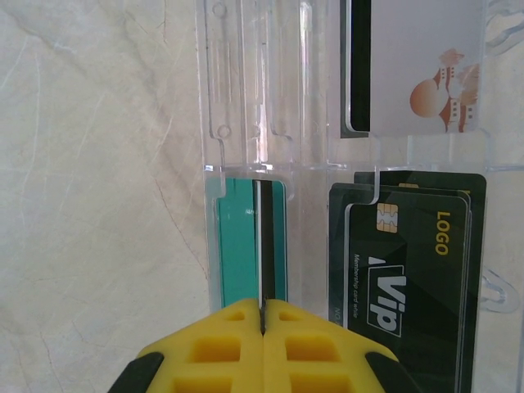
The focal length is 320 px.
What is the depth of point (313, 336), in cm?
7.0
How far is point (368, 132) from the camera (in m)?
0.126
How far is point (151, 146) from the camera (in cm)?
16.4
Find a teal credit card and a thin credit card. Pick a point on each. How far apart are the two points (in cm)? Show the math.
Teal credit card: at (251, 208), depth ~ 14.4 cm
Thin credit card: at (401, 257), depth ~ 12.0 cm
Gap in the image plane ~ 5.9 cm
Depth gap = 14.4 - 12.0 = 2.4 cm
Distance = sqrt(gap in the image plane**2 + depth gap**2) = sqrt(5.9**2 + 2.4**2) = 6.4 cm
